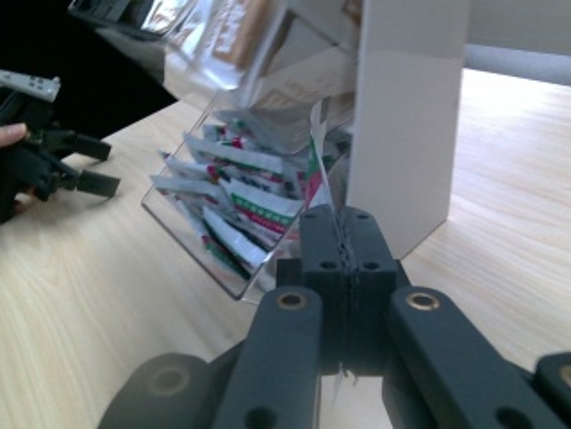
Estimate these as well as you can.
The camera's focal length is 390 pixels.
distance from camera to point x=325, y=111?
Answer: 0.187 m.
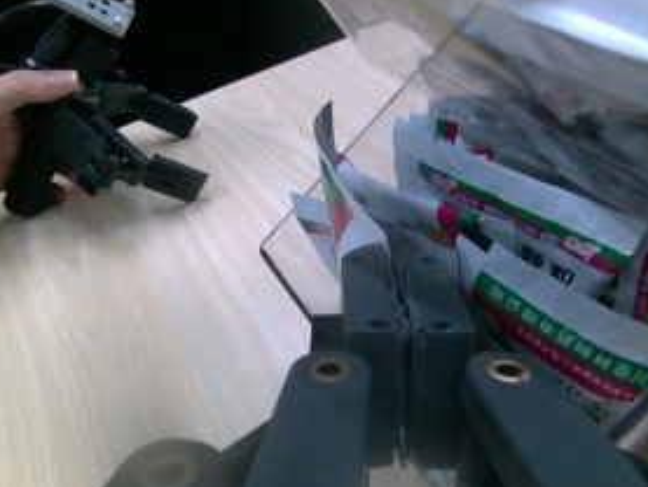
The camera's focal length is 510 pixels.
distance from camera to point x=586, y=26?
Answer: 0.071 m.
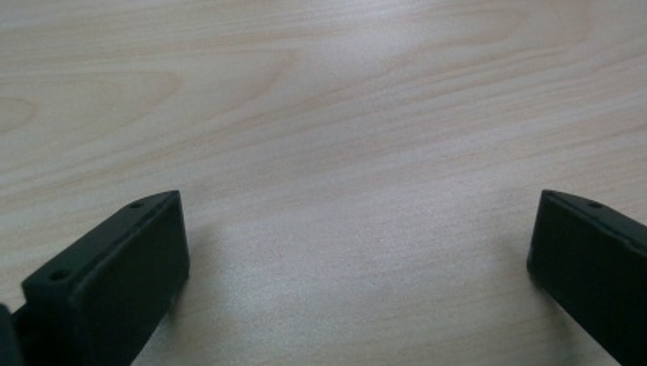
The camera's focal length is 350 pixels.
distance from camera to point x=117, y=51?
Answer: 0.135 m.
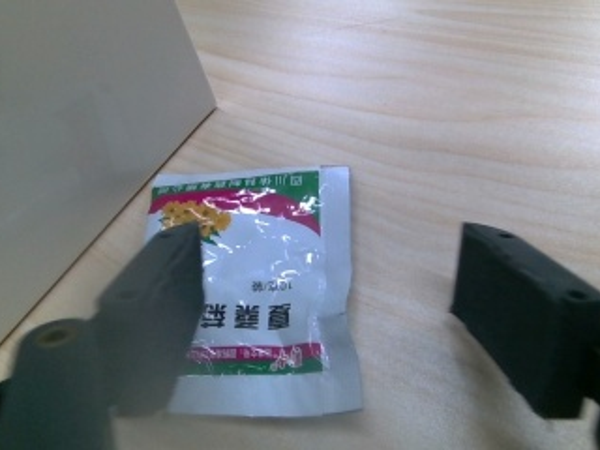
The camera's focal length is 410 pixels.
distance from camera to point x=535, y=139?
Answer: 0.138 m.
